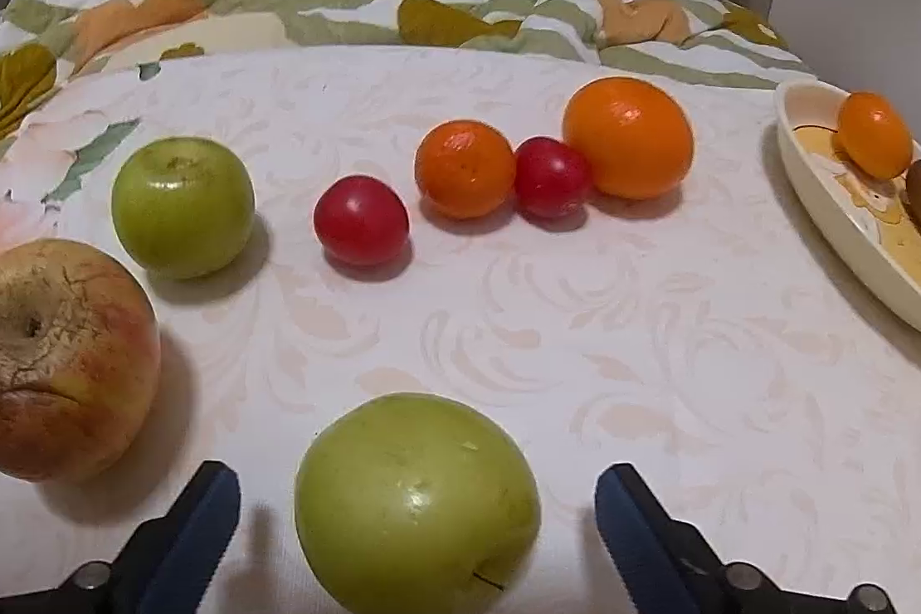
Input: Give me the range from the camera to the smooth green apple at (415, 500). Give it in inches. No need to be exact. Format: JSON
Output: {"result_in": 4}
Input: narrower than 3.4 inches, the small orange fruit at (465, 159)? Format: JSON
Output: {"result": true}
